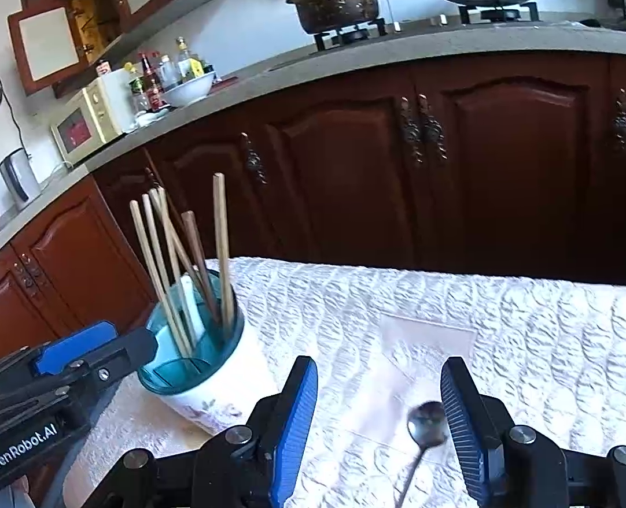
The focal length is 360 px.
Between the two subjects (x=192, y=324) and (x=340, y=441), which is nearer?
(x=340, y=441)

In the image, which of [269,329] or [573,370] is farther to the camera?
[269,329]

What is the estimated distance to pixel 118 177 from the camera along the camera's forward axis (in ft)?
3.63

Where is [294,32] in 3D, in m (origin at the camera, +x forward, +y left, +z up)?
(1.141, 0.102, 0.818)

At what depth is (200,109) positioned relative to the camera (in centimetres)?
81.2

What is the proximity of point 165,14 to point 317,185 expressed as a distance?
1015 mm

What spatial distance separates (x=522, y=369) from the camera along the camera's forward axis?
0.863 feet

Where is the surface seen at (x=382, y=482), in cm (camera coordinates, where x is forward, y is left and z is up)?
(24.3, -5.0, -18.6)

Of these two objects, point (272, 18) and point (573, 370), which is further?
point (272, 18)

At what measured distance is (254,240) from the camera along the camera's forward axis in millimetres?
1039

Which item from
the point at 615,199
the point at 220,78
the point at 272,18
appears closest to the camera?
the point at 615,199

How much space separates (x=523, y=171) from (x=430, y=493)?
24.97 inches

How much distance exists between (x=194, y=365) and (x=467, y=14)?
93.9 centimetres

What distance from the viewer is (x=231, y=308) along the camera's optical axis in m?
0.29

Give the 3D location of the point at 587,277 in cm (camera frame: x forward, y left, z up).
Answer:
(67.4, -65.6, -4.7)

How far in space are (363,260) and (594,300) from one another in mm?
700

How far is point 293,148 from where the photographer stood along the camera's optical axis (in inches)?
31.89

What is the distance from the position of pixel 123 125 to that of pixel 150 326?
1274mm

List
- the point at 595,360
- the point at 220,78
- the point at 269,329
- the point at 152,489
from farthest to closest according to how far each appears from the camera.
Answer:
1. the point at 220,78
2. the point at 269,329
3. the point at 595,360
4. the point at 152,489

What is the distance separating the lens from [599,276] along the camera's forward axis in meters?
0.65

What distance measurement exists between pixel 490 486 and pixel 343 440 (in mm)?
255

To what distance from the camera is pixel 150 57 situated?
1.16 meters

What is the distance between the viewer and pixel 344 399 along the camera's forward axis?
32.4cm
